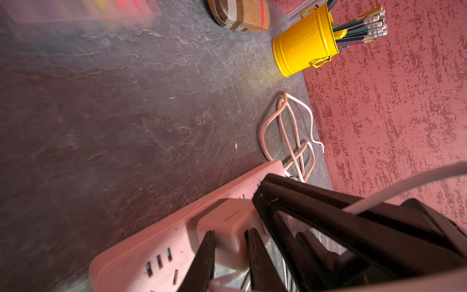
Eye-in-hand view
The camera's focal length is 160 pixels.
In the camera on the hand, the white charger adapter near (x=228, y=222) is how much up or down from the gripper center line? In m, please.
up: 0.006 m
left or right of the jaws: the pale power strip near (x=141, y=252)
left
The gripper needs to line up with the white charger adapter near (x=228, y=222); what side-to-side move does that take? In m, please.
left: 0.002 m
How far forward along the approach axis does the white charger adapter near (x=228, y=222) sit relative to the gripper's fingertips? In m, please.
0.005 m
